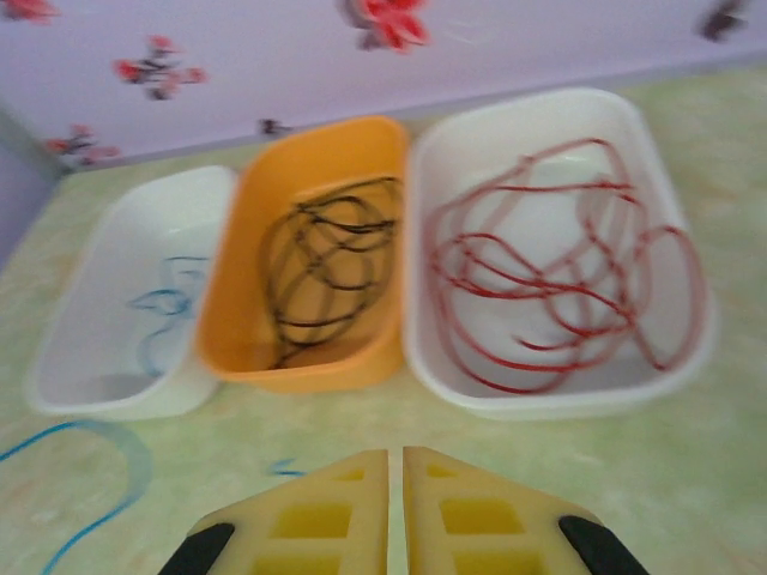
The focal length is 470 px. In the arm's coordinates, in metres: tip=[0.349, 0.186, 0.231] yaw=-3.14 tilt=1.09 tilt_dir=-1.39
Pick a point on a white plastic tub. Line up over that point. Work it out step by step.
White plastic tub: pixel (115, 359)
Spot straight below the gripper: (521, 565)
Gap right in the picture: about -0.350 m
Gap up in the picture: about 0.184 m
Picture right, in the arm's axes = (cos(yaw), sin(yaw)) = (cos(-3.14), sin(-3.14)) = (-1.000, -0.002)
Picture up, in the arm's axes = (-sin(yaw), cos(yaw)) = (0.002, -1.000)
Move = gap right * picture right + gap up * picture up = -0.350 * (-1.000, -0.002) + 0.184 * (0.002, -1.000) = (0.350, -0.183) m
Goal = tip + move = (0.349, 0.186) + (0.350, -0.183) = (0.699, 0.003) m
Distance to move = sqrt(0.350^2 + (-0.183)^2) = 0.395 m
Already lined up (within 0.02 m)? 0.395 >= 0.02, so no
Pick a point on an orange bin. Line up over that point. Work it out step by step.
Orange bin: pixel (272, 236)
Spot straight below the gripper: (521, 565)
Gap right in the picture: about -0.185 m
Gap up in the picture: about 0.282 m
Picture right, in the arm's axes = (cos(yaw), sin(yaw)) = (cos(-3.14), sin(-3.14)) = (-1.000, -0.002)
Picture up, in the arm's axes = (-sin(yaw), cos(yaw)) = (0.002, -1.000)
Move = gap right * picture right + gap up * picture up = -0.185 * (-1.000, -0.002) + 0.282 * (0.002, -1.000) = (0.186, -0.282) m
Goal = tip + move = (0.349, 0.186) + (0.186, -0.282) = (0.535, -0.096) m
Distance to move = sqrt(0.186^2 + (-0.282)^2) = 0.338 m
Already lined up (within 0.02 m)? 0.338 >= 0.02, so no
